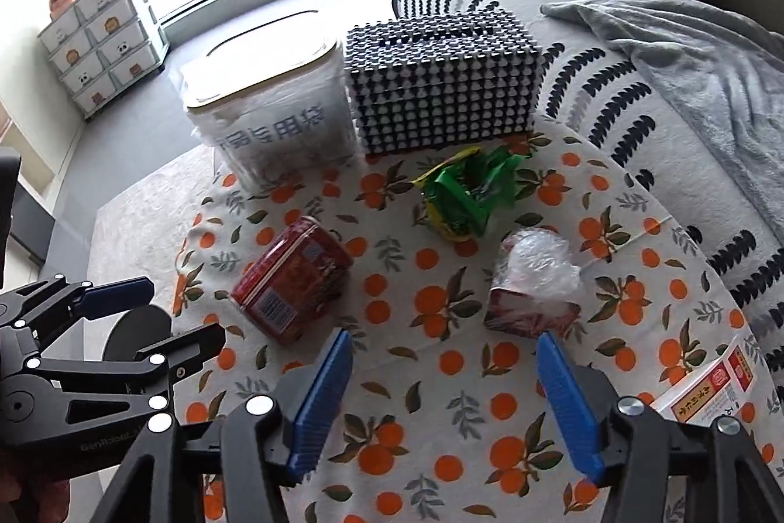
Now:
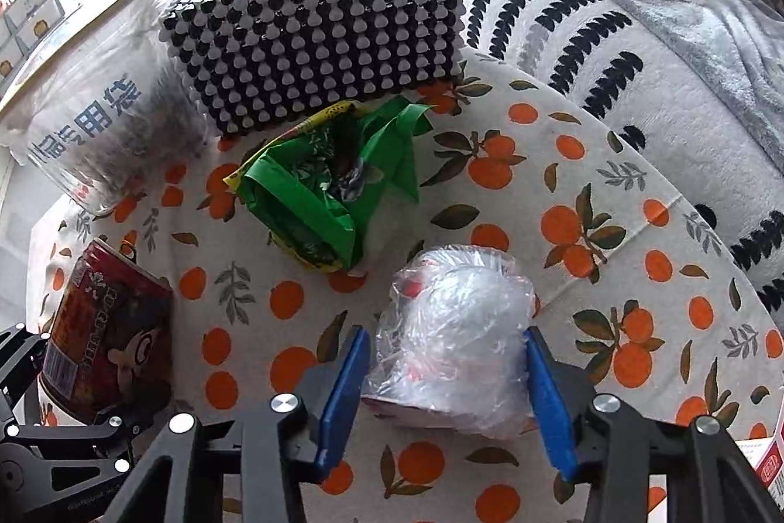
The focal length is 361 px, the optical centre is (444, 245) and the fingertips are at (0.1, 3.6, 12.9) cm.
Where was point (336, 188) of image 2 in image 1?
[473, 194]
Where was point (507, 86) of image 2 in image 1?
[561, 140]
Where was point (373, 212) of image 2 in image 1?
[492, 210]
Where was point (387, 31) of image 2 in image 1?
[490, 101]
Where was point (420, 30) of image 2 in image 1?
[510, 102]
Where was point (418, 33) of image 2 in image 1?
[508, 103]
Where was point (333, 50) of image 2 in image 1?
[456, 109]
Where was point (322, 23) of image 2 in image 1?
[452, 92]
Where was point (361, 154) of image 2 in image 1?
[488, 177]
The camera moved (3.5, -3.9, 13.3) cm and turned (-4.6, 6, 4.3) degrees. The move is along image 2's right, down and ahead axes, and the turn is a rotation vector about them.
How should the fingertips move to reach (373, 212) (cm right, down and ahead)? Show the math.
In image 1: (492, 210)
Lens distortion: small
With the camera's turn undone = (492, 210) rotated by (4.6, -6, -4.3) degrees = (450, 179)
Shift in x = 450 - 373 = 77 px
Pixels from centre = 450 - 444 = 6 px
Depth = (focal length × move right - pixels from centre × move ahead) / shift = (361 × 3.5 - 6 × 13.3) / 77 = (1263.5 - 79.8) / 77 = 1183.7 / 77 = 15.4 cm
Right of the camera = (x - centre x) × depth / focal length = (373 - 444) × 15.4 / 361 = -3.0 cm
Down from the camera = (y - centre y) × depth / focal length = (212 - 245) × 15.4 / 361 = -1.4 cm
From the fingertips = (right, down, depth) - fingertips = (-3.0, -1.4, 15.4) - (0.1, 3.6, 12.9) = (-3.1, -5.0, 2.5) cm
If I closed now, would that point be between the fingertips? no
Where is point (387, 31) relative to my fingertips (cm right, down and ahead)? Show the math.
In image 1: (490, 101)
Lens distortion: too large to triangulate
Estimated depth ≈ 19.5 cm
Right of the camera ≈ -3.6 cm
Down from the camera ≈ -13.3 cm
From the fingertips = (right, down, depth) - fingertips = (-3.6, -13.3, 19.5) - (0.1, 3.6, 12.9) = (-3.7, -16.9, 6.6) cm
If I closed now, would that point be between the fingertips? no
